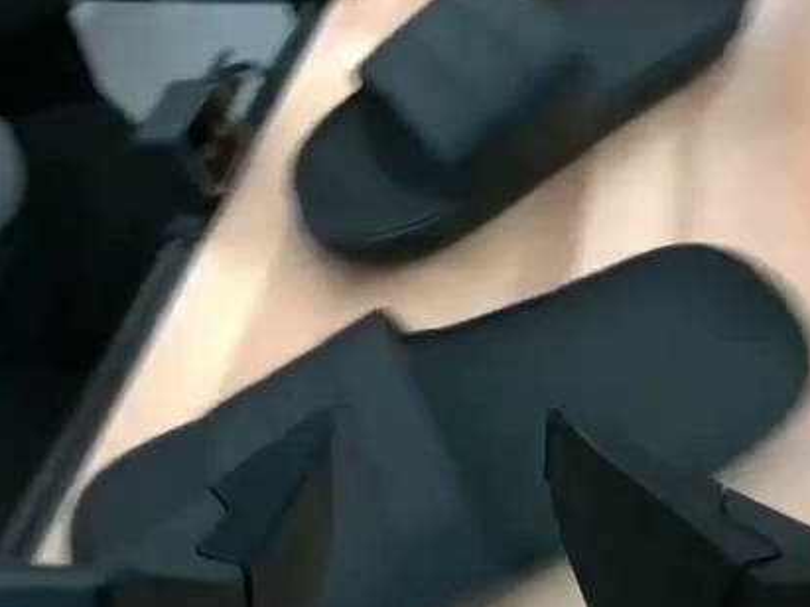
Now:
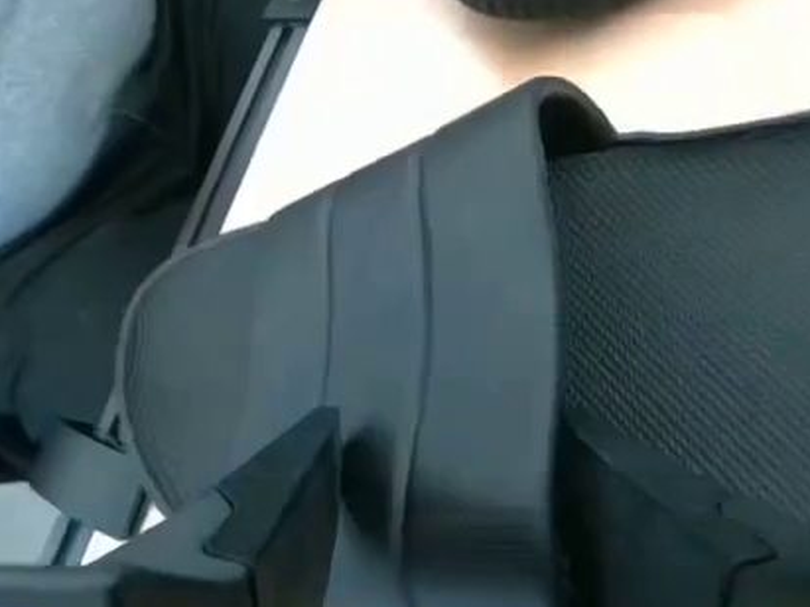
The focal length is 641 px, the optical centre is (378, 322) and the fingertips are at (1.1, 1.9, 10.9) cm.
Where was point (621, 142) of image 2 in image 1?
[413, 337]
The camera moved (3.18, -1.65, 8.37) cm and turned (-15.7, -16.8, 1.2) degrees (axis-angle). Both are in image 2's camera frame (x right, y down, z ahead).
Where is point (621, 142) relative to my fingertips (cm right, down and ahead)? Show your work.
In image 1: (413, 337)
Lens distortion: small, but the shift is too small to rely on once the turn is undone
Depth by eye ≈ 13.6 cm
Right of the camera = (x - centre x) * depth / focal length = (621 - 378) * 13.6 / 641 = 5.2 cm
Down from the camera = (y - centre y) * depth / focal length = (142 - 322) * 13.6 / 641 = -3.8 cm
From the fingertips = (right, down, depth) - fingertips = (5.2, -3.8, 13.6) - (1.1, 1.9, 10.9) = (4.1, -5.7, 2.7) cm
If I closed now, would that point be between the fingertips? no
